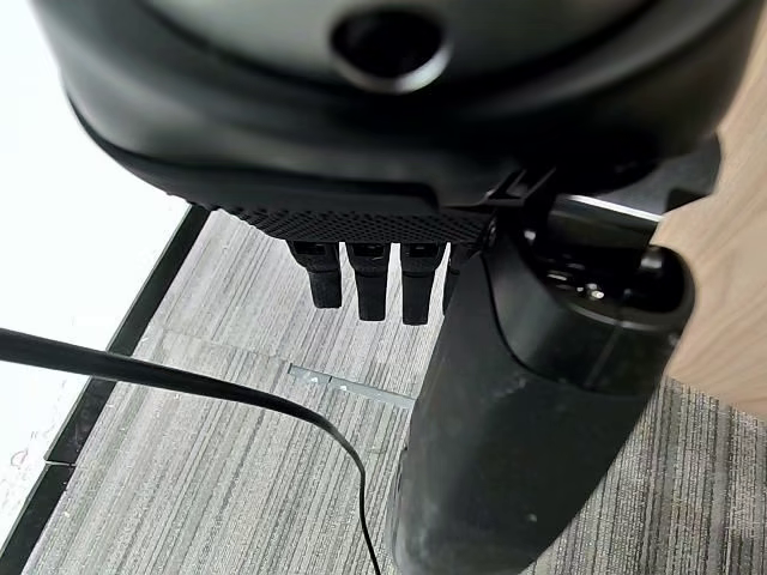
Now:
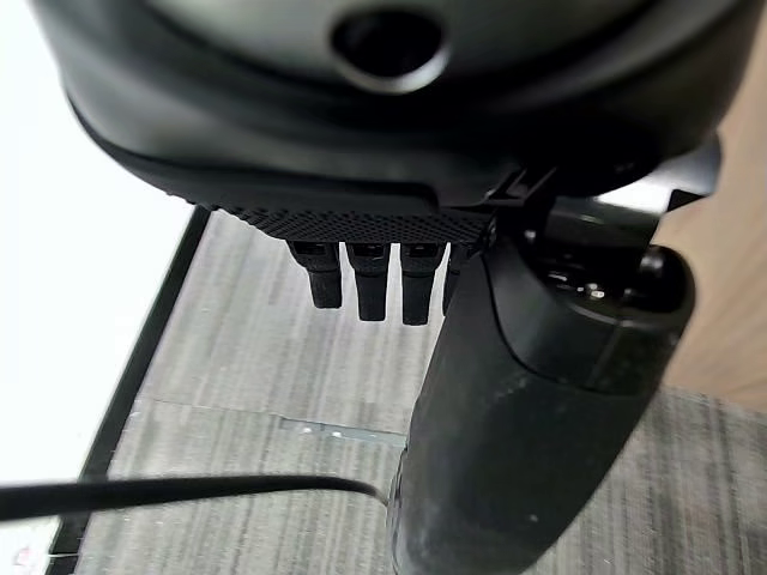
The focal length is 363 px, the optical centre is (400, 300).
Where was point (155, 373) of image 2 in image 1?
[169, 302]
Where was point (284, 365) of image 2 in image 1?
[299, 315]
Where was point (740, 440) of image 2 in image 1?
[742, 451]
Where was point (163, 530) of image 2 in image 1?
[161, 453]
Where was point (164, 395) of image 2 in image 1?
[176, 326]
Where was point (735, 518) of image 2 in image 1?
[724, 523]
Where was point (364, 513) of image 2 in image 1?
[361, 465]
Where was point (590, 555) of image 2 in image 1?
[576, 536]
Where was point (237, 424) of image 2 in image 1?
[246, 364]
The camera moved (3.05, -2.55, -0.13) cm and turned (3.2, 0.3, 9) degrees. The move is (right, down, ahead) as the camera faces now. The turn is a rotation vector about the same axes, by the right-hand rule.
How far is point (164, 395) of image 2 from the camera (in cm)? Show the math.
Same point in image 1: (176, 326)
Lens distortion: small
With the camera's turn undone = (176, 326) rotated by (-3.2, -0.3, -9) degrees = (180, 382)
Shift in x = 180 - 164 = 16 px
Pixels from centre = 180 - 400 = -220 px
Depth = (focal length * move right - pixels from centre * move ahead) / shift = (363 * 3.05 - (-220) * (-0.13)) / 16 = (1107.15 - 28.6) / 16 = 1078.55 / 16 = 67.4 cm
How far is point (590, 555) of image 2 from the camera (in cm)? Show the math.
Same point in image 1: (576, 536)
Lens distortion: small
With the camera's turn undone = (576, 536) rotated by (-3.2, -0.3, -9) degrees = (618, 533)
Shift in x = 618 - 590 = 28 px
Pixels from centre = 618 - 400 = 218 px
Depth = (focal length * move right - pixels from centre * move ahead) / shift = (363 * 3.05 - 218 * (-0.13)) / 28 = (1107.15 - (-28.34)) / 28 = 1135.49 / 28 = 40.6 cm
